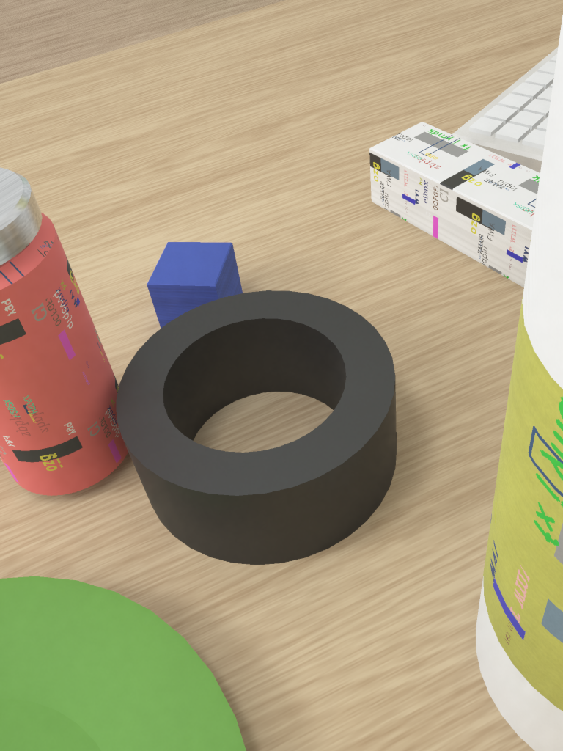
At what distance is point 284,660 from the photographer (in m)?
0.27

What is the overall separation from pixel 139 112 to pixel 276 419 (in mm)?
365

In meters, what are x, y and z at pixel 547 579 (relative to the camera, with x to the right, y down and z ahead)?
(0.064, 0.049, 0.175)

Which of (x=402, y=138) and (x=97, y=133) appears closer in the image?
(x=402, y=138)

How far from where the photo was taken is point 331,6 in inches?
28.23

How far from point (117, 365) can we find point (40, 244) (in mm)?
134

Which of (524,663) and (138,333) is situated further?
(138,333)

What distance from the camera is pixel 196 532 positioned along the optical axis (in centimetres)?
29.1

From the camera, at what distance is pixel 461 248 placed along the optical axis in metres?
0.42

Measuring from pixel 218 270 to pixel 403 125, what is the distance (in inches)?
9.33

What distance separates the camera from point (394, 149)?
0.44 metres

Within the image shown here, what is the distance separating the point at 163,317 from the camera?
1.285 feet

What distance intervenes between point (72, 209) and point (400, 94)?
0.872 ft

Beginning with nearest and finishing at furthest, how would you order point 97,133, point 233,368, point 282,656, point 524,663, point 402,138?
point 524,663, point 282,656, point 233,368, point 402,138, point 97,133

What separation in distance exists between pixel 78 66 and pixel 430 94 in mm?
339

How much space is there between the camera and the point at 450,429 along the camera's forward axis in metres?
0.33

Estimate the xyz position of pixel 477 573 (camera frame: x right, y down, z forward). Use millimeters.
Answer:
(75, 76, 282)

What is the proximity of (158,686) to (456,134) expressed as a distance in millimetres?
390

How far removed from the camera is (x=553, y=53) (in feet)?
1.82

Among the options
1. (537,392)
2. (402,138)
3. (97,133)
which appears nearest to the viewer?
(537,392)

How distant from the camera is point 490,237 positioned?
0.39 m

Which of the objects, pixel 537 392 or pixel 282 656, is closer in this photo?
pixel 537 392

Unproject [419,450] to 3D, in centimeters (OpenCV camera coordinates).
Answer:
(6.1, 3.3, 32.6)
